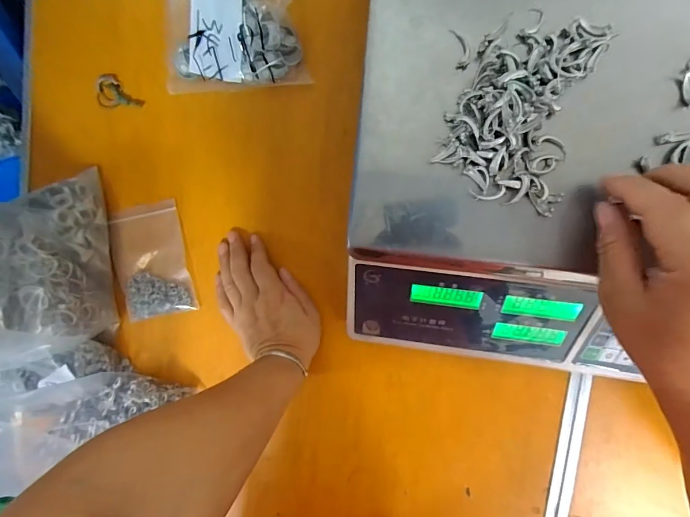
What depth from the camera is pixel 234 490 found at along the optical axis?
235 mm

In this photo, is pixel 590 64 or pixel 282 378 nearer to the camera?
pixel 590 64

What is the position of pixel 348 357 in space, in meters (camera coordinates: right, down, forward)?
(0.004, 0.105, 0.388)

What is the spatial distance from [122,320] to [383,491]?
0.34 meters

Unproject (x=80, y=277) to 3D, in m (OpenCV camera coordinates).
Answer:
(-0.253, 0.018, 0.351)

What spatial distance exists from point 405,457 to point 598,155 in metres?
0.33

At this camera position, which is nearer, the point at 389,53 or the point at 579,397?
the point at 389,53

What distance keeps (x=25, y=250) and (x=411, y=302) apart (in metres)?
0.34

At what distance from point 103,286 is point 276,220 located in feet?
0.62

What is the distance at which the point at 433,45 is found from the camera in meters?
0.24

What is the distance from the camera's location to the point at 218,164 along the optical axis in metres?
0.38

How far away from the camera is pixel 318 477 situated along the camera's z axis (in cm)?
39.9

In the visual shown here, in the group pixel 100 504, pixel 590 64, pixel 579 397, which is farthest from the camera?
pixel 579 397

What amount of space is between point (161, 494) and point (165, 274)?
0.831ft

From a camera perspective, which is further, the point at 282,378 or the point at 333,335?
the point at 333,335

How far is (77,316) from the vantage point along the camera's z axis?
13.80 inches

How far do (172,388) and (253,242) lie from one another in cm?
18.6

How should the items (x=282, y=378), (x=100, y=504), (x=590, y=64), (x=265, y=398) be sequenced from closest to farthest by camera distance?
1. (x=100, y=504)
2. (x=590, y=64)
3. (x=265, y=398)
4. (x=282, y=378)

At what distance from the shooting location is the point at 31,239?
1.051 feet

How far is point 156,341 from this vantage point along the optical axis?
1.333 ft

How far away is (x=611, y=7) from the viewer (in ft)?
0.75

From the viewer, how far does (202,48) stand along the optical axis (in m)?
0.34

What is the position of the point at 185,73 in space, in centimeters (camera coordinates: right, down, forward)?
(-15.5, -17.9, 35.5)
